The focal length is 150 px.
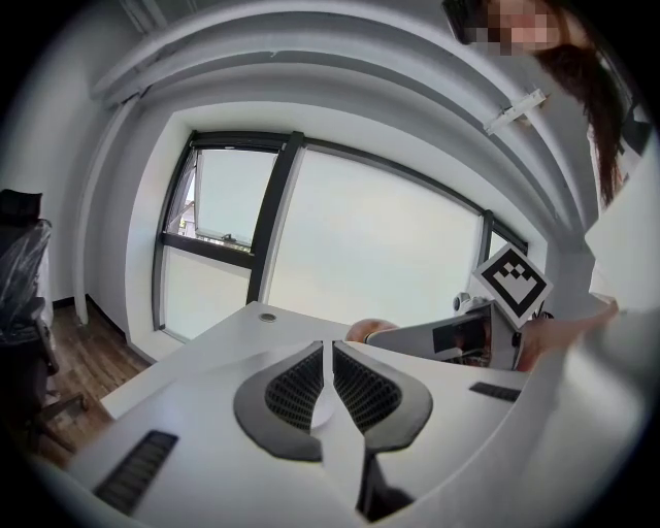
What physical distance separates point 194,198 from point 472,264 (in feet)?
8.21

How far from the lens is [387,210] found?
1002 mm

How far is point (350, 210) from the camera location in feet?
3.24

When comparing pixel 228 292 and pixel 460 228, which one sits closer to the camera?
pixel 228 292

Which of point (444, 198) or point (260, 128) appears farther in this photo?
point (444, 198)

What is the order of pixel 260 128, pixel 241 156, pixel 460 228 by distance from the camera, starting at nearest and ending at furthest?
1. pixel 260 128
2. pixel 241 156
3. pixel 460 228

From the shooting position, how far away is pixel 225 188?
1.03 meters

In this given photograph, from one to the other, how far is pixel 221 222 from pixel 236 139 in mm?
662

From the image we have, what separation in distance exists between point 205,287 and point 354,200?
1.22 metres

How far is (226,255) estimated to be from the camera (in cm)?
88.1

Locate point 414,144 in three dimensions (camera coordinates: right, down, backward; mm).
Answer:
(479, -692, -702)

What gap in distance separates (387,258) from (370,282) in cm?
19.8

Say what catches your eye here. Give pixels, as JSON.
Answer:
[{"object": "roll", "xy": [363, 329]}]

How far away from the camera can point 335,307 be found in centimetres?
103.0

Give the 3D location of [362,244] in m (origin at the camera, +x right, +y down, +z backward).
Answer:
(0.209, -0.131, -1.009)

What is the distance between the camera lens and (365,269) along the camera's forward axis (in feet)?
3.35

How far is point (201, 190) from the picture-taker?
1.04 m

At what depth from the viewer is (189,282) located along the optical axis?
93.5 centimetres
